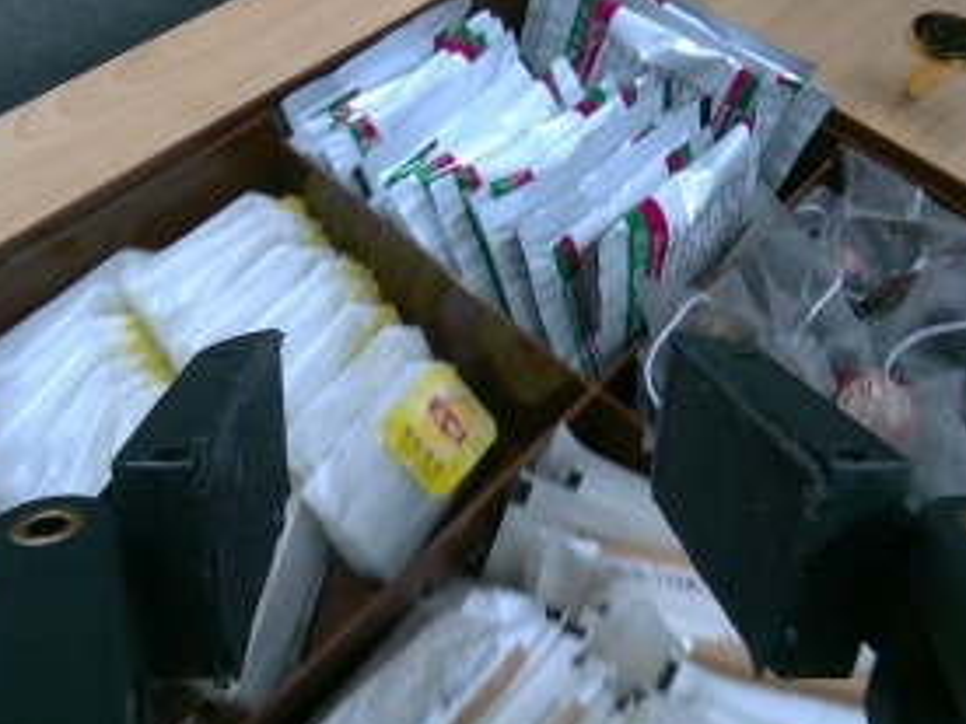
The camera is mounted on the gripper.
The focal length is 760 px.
[request] What gripper opening do I need for the yellow tag seen at column 439, row 421? In m, please.
[reply] 0.027
[request] Jaw opening for the white tea bag packet seen at column 386, row 480? In m, please.
[reply] 0.033
[request] Estimate how far from the lens the white tea bag packet seen at column 386, row 480 is. In m, please.
[reply] 0.201
